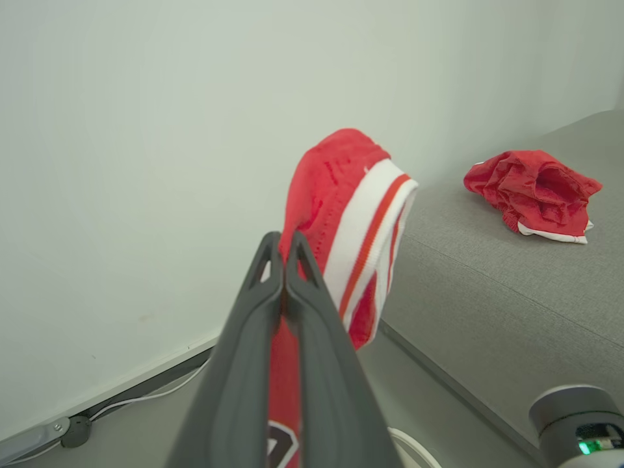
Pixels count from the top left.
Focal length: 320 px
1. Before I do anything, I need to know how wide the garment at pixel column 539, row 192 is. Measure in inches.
4.6 in
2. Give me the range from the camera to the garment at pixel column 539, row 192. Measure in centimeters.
42.7 cm
